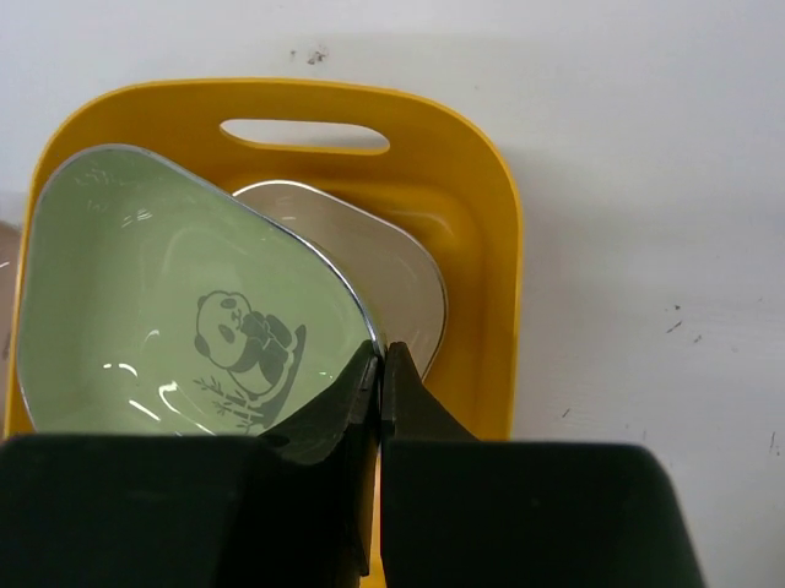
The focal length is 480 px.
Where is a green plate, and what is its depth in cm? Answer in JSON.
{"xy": [149, 271], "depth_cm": 18.5}
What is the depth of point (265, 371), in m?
0.180
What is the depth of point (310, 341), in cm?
17.4
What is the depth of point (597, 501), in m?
0.030
